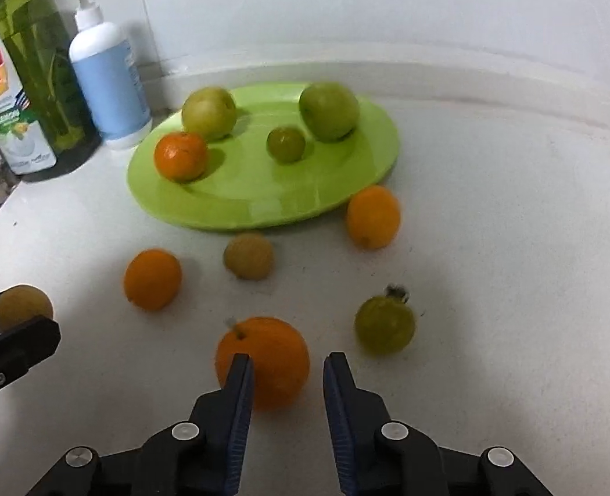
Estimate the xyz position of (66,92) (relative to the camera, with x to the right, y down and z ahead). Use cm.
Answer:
(-23.7, -16.1, 27.8)

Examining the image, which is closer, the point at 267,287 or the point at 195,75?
the point at 267,287

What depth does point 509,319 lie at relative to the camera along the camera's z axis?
17.2cm

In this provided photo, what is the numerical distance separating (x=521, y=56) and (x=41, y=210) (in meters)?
0.537

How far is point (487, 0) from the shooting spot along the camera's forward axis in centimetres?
27.5

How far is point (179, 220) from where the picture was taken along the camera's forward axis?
0.214 metres

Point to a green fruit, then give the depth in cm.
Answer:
(383, 325), 15.3 cm

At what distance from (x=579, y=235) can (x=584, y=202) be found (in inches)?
2.00

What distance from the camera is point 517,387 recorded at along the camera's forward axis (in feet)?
0.475

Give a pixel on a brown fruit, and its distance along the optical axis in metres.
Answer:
(248,257), 0.189 metres

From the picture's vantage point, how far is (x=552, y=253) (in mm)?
201

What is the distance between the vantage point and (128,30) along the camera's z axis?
314 millimetres

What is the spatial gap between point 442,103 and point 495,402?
1.039ft

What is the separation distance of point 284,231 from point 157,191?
10.0 cm

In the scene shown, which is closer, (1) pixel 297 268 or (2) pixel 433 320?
(2) pixel 433 320

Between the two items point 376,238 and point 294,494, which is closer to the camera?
point 294,494

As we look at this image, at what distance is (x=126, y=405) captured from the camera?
15.1cm

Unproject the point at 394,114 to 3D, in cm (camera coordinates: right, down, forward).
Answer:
(9.0, -13.4, 33.5)

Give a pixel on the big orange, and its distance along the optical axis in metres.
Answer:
(263, 363), 0.111 metres

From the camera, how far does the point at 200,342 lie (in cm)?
17.6
